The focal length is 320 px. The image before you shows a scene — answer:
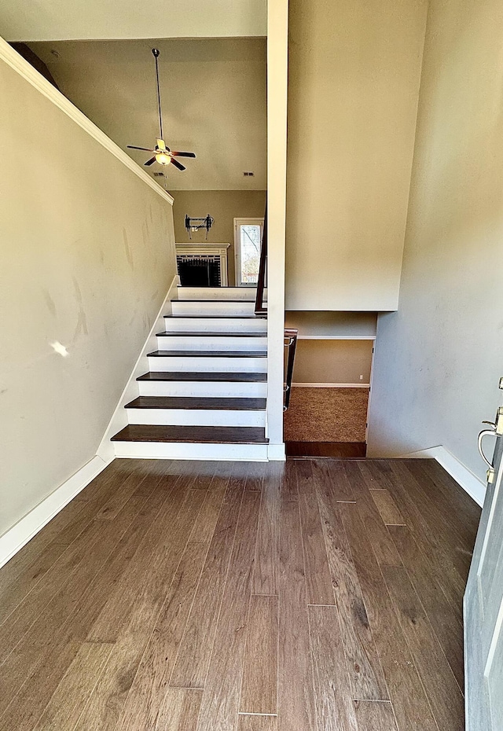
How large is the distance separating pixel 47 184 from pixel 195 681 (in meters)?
2.41

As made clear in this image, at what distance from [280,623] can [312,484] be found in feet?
3.05

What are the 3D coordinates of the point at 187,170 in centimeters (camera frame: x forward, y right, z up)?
(653, -131, 399)

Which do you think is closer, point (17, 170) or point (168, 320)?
point (17, 170)

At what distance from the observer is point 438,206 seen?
2.46m

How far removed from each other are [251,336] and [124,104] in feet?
13.7

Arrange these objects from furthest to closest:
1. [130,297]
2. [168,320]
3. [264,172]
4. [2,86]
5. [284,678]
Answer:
[264,172], [168,320], [130,297], [2,86], [284,678]

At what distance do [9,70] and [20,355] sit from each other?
1.38 m

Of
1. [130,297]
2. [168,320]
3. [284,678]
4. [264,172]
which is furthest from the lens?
[264,172]

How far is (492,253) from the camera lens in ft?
6.06

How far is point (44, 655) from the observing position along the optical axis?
1.11 meters

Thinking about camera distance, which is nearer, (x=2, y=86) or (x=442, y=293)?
(x=2, y=86)

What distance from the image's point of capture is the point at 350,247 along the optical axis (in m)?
3.19

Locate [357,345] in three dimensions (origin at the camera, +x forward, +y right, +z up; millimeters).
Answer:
(8242, 2727, 517)

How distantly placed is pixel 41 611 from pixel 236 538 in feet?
2.79

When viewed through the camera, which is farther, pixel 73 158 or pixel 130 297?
pixel 130 297

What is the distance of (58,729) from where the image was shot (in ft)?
3.04

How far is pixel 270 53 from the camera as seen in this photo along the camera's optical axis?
1.87m

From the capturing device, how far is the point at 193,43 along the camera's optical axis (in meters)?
3.50

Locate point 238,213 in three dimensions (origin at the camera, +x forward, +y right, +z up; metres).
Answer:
(7.57, -0.31, 3.61)

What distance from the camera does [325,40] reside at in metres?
2.71

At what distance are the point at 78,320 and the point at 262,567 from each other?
5.92 feet

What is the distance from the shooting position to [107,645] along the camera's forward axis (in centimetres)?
114
